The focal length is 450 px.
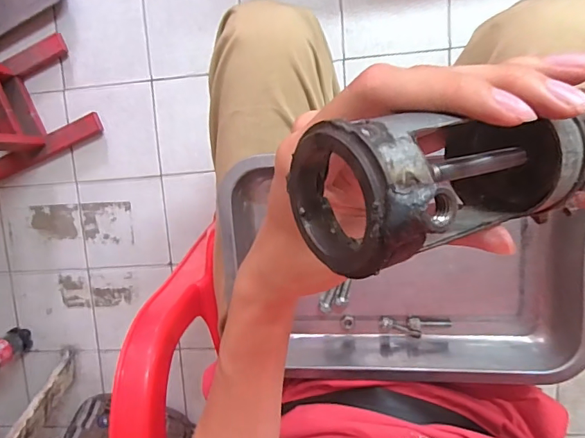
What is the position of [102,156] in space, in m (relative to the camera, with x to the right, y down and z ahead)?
(-0.450, -0.146, 1.019)

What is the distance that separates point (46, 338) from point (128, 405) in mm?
858

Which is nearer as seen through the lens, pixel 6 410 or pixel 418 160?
pixel 418 160

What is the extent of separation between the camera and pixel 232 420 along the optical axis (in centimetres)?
28.1

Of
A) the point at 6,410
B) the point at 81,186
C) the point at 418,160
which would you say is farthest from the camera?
the point at 6,410

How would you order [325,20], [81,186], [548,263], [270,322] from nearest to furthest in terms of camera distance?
[270,322], [548,263], [325,20], [81,186]

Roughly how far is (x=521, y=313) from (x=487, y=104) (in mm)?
361

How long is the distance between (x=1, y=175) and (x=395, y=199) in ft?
3.941

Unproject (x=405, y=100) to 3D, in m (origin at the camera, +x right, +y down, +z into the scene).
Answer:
(0.035, -0.038, 0.146)

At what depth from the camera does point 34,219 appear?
1.054 metres

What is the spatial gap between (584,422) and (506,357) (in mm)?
785

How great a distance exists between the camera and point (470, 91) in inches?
5.55

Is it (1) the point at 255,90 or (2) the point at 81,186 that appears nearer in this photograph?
(1) the point at 255,90

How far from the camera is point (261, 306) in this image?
232 mm

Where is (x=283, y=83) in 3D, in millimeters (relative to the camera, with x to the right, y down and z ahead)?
(-10, -127, 421)

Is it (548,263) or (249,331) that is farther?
(548,263)

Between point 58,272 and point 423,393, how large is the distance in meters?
0.955

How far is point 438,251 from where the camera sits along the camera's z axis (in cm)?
44.5

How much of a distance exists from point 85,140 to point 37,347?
55.8cm

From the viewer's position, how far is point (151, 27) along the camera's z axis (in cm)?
96.4

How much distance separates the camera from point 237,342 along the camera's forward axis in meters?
0.256

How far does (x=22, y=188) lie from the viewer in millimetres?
1052

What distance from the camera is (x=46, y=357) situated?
3.711 feet
